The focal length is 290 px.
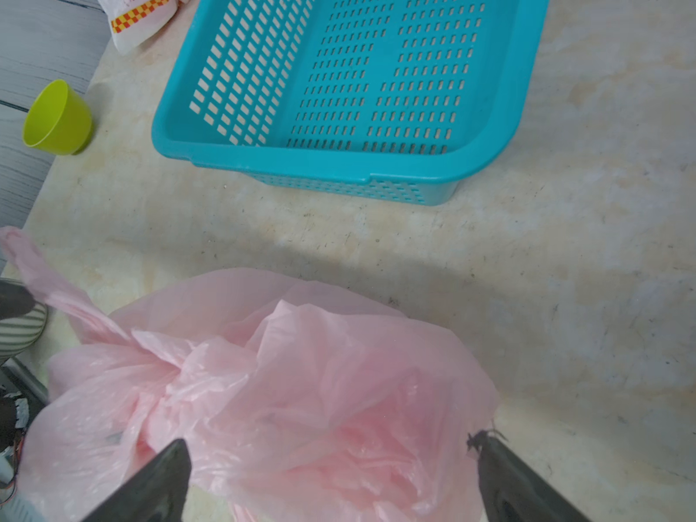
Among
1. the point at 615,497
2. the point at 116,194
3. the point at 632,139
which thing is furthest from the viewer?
the point at 116,194

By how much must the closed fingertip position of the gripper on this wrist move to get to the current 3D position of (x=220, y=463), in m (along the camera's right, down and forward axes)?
(-0.046, 0.018, 0.016)

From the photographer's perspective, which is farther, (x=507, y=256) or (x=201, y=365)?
(x=507, y=256)

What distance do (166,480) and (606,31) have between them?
0.357m

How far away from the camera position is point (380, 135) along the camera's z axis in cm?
27.1

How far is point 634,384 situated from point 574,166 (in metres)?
0.135

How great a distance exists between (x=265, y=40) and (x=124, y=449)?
0.326 metres

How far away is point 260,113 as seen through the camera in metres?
0.297

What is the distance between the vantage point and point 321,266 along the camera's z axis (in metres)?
0.264

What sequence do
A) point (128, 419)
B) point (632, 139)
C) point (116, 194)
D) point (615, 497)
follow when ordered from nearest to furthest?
point (128, 419), point (615, 497), point (632, 139), point (116, 194)

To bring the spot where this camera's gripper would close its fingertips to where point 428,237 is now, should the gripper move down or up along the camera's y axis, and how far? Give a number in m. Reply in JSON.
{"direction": "up", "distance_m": 0.072}

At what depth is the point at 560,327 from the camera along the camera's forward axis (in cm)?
19.3

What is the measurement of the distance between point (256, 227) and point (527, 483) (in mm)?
284

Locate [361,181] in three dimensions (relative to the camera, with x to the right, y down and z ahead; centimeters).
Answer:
(0.7, -3.8, 15.6)

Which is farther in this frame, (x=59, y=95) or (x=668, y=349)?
(x=59, y=95)

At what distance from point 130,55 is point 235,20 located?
1.256ft

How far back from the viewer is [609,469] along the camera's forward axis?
0.548 ft

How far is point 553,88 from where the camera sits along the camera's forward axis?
234mm

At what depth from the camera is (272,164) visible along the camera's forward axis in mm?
180

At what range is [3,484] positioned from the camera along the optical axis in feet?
1.070

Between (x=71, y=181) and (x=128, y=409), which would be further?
(x=71, y=181)

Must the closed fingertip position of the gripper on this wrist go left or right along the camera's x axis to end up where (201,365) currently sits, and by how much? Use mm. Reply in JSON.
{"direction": "left", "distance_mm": 60}

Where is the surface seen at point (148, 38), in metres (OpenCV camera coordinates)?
(-0.335, -0.346, 0.492)

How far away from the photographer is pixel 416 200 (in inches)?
9.11

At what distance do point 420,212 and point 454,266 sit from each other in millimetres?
50

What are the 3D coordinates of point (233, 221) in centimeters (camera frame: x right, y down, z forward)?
(-12.6, -4.0, 31.7)

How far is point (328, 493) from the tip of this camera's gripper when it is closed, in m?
0.039
